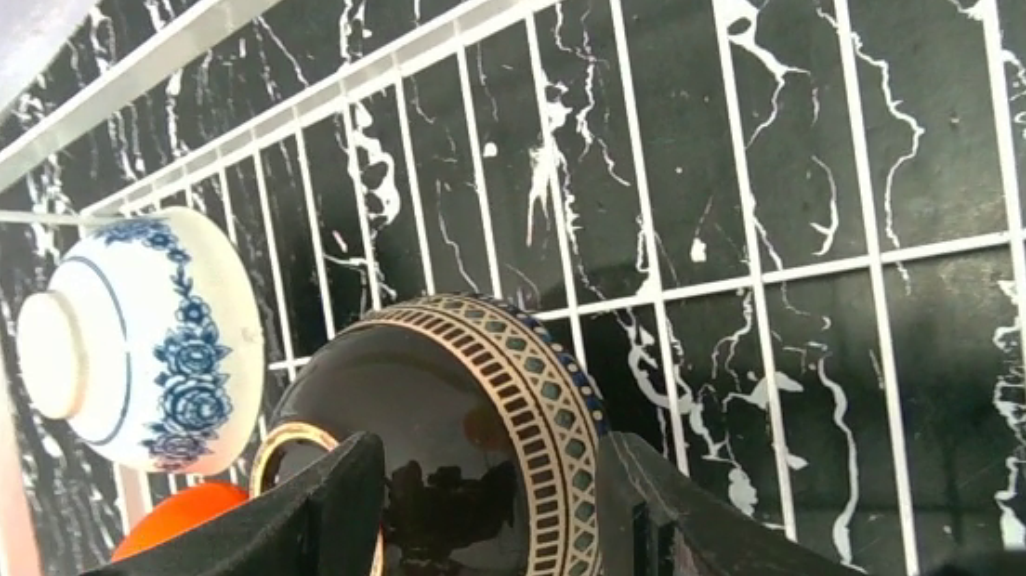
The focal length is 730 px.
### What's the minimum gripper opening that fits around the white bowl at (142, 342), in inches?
Best guess: 4 in.

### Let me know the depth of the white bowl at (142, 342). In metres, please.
It's about 0.27 m away.

